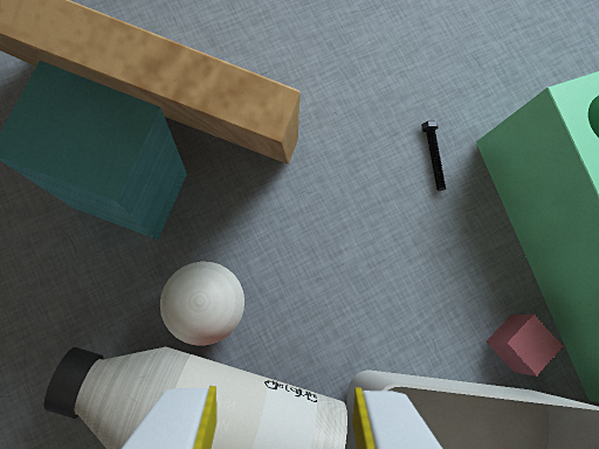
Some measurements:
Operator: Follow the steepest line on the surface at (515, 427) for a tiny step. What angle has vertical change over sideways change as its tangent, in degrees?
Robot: approximately 0°
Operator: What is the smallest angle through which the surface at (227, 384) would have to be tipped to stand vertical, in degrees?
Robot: approximately 38°
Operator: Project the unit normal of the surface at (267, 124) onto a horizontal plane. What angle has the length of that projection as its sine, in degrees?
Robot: approximately 17°
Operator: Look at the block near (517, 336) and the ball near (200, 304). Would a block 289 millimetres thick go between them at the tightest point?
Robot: no
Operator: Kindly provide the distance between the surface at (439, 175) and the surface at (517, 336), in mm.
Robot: approximately 102 millimetres
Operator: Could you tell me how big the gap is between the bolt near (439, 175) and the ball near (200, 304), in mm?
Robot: approximately 133 millimetres
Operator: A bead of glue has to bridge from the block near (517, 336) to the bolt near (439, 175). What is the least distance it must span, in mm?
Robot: approximately 85 millimetres
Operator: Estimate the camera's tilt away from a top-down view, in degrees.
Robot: approximately 13°
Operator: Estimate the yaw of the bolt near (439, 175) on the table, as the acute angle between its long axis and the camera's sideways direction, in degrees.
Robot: approximately 83°
